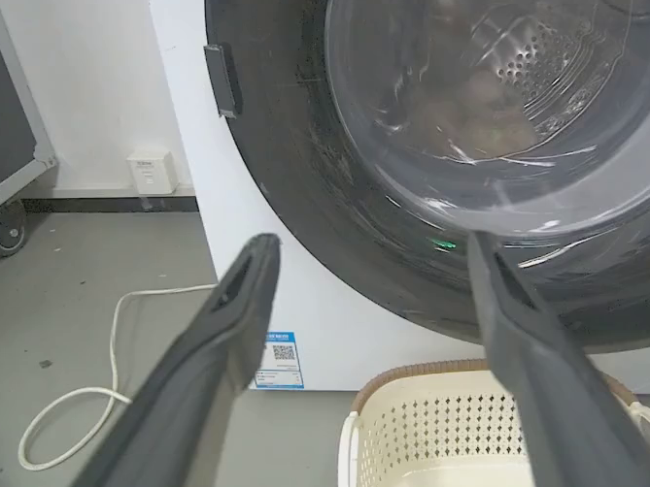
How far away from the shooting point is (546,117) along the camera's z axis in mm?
452

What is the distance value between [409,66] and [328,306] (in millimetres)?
296

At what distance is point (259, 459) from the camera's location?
0.646 m

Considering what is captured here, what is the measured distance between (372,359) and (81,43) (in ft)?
3.054

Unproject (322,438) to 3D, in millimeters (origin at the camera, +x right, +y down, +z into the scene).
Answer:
(-2, 264, 655)

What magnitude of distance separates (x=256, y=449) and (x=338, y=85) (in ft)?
1.597

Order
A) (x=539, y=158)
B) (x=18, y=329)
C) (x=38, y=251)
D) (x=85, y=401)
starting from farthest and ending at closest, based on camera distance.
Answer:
(x=38, y=251)
(x=18, y=329)
(x=85, y=401)
(x=539, y=158)

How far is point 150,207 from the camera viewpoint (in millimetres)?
1268

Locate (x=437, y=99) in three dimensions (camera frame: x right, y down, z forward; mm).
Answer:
(115, -146, 466)

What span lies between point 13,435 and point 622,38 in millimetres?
926

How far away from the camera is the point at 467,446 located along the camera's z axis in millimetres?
583

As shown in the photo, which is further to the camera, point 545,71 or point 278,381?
point 278,381

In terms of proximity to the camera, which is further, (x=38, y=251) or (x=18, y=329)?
(x=38, y=251)

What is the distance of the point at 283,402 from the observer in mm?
715

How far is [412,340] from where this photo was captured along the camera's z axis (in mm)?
601

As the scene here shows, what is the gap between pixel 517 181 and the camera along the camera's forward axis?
48.2 cm

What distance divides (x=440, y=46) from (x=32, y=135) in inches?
41.89

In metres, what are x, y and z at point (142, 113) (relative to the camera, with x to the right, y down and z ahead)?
(-0.417, -0.301, 1.125)

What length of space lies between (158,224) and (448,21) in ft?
3.145

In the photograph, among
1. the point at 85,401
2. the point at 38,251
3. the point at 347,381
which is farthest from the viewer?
the point at 38,251

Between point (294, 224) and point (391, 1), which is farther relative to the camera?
point (294, 224)

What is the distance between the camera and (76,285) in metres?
1.036

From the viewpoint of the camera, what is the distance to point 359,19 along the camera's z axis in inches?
16.49
